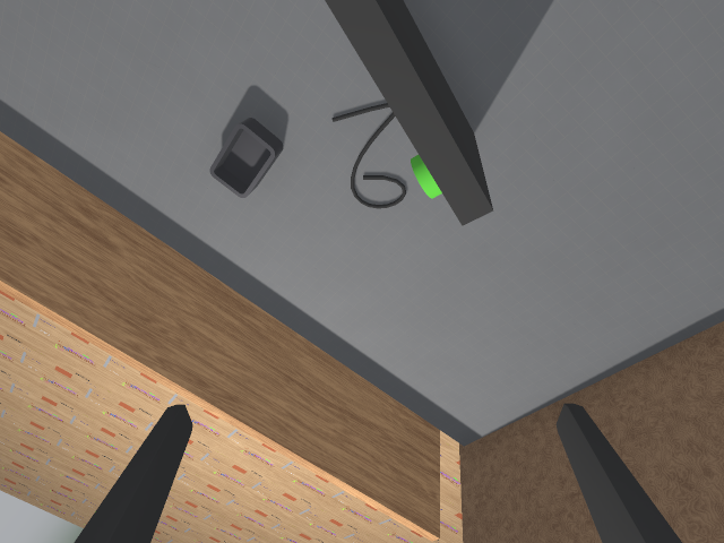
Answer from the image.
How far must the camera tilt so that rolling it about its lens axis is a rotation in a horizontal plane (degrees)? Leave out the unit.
35
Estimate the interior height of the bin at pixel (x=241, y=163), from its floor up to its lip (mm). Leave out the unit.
25
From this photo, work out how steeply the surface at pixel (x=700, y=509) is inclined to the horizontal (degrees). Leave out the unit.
90
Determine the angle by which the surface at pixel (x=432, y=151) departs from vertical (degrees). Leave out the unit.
90
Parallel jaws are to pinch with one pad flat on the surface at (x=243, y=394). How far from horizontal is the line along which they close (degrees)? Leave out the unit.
0
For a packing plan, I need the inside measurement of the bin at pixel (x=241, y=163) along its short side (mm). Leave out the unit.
45
